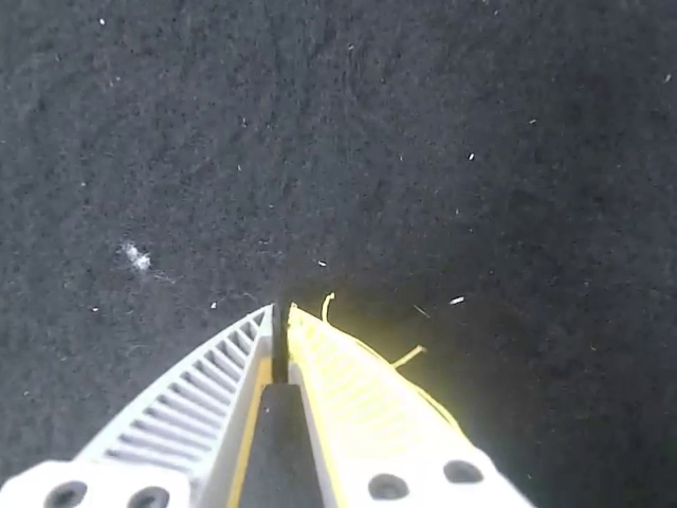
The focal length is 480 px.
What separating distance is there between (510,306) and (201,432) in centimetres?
8.9

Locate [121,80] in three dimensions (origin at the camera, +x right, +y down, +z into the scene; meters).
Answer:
(-0.059, -0.048, 0.140)

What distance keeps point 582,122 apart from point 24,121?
160mm

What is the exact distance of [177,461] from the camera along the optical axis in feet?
0.249

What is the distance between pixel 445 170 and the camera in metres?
0.136

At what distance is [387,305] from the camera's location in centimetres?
13.4

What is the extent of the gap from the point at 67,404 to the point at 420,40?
14.3 centimetres

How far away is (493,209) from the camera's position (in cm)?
13.5

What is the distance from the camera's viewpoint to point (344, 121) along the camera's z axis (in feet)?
0.450

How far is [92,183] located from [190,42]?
4.9 centimetres

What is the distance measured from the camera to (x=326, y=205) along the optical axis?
136mm

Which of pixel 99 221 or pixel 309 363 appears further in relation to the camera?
pixel 99 221

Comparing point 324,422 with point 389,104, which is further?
point 389,104

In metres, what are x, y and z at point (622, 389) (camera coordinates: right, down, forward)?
(0.080, 0.039, 0.131)

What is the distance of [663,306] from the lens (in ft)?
0.432

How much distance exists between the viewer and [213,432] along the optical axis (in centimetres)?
8.3

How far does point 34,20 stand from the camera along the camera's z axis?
0.465ft

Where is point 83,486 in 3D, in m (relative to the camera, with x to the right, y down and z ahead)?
(-0.035, 0.034, 0.069)

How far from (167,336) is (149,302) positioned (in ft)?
0.035

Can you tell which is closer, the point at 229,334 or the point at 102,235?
the point at 229,334

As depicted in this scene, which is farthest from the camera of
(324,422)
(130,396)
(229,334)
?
(130,396)

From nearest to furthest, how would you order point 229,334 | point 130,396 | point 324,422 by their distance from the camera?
point 324,422, point 229,334, point 130,396

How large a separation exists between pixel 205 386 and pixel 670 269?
0.126m
